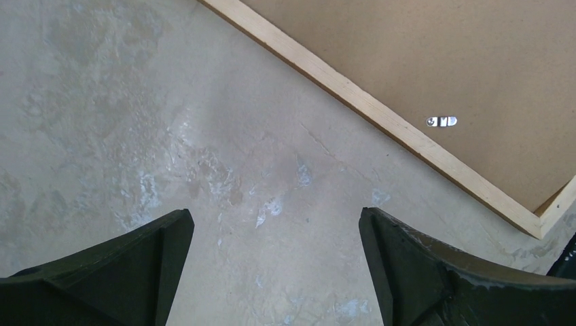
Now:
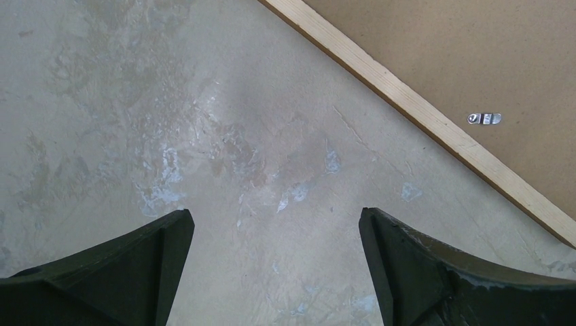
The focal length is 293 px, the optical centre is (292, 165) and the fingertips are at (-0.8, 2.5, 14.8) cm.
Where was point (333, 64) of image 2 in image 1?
[298, 81]
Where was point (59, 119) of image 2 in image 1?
[33, 156]
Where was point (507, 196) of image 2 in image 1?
[468, 191]
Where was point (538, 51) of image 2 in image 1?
[482, 58]
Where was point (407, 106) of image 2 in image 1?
[371, 113]
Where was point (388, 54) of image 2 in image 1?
[350, 66]
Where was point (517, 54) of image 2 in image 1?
[464, 62]
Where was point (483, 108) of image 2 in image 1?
[439, 111]
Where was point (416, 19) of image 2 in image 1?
[372, 34]
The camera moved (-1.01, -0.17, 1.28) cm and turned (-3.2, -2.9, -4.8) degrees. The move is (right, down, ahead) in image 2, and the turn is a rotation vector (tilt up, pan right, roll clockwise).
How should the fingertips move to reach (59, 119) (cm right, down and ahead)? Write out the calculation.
In image 1: (33, 156)
Lens distortion: small
With the camera's turn undone = (33, 156) rotated by (3.2, 2.9, 4.8) degrees = (59, 120)
Shift in y = 120 - 119 = 1 px, too small to triangulate
Depth by eye ≈ 24.3 cm
Right of the camera ≈ -19.6 cm
Down from the camera ≈ -3.9 cm
Offset = (right, down, depth) - fingertips = (-19.6, -3.9, 24.3) - (-0.8, 2.5, 14.8) = (-18.8, -6.4, 9.5) cm
Between the fingers? no
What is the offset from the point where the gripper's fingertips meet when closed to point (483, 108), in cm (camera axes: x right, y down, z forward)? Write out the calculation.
In image 1: (439, 111)
Lens distortion: small, but the shift is too small to rely on once the turn is undone
Depth by eye ≈ 21.6 cm
Right of the camera ≈ 14.3 cm
Down from the camera ≈ -4.3 cm
Offset = (right, down, depth) - fingertips = (14.3, -4.3, 21.6) - (-0.8, 2.5, 14.8) = (15.1, -6.8, 6.8) cm
Between the fingers? no
